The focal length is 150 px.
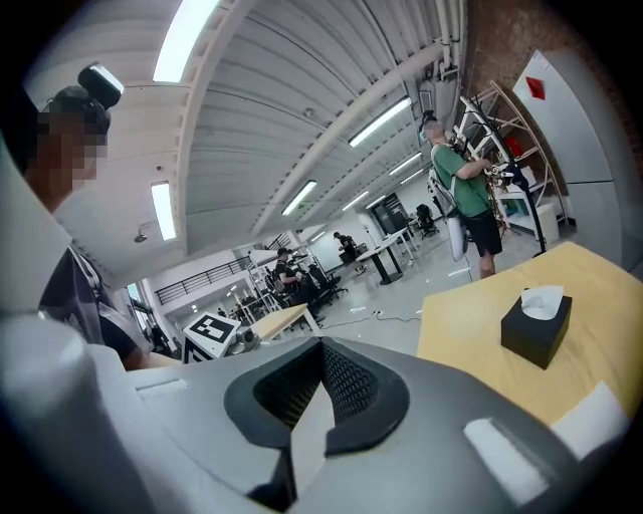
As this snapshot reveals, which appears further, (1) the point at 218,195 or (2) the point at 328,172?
(2) the point at 328,172

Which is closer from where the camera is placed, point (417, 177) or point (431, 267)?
point (431, 267)

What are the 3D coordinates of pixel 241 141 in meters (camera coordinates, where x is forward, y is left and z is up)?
(1.458, 0.988, 1.476)

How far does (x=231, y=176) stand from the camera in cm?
190.7

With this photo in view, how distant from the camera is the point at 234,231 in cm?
350.8

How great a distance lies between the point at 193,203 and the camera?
1877 mm

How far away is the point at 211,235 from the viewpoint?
3.003 m

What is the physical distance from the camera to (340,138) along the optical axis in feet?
7.244

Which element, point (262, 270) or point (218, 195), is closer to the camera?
point (218, 195)

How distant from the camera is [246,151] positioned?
1648 mm

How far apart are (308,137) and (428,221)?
430.8 centimetres

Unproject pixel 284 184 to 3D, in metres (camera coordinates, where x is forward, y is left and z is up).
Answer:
(2.788, 0.734, 1.518)

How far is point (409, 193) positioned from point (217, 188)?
5.161m

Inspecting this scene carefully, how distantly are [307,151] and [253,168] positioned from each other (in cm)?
95.2

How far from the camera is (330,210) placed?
4.580 m

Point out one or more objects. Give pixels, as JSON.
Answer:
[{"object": "box", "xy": [537, 326]}]

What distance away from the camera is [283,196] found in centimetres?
296.7

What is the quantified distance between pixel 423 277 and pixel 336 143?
9.123 ft
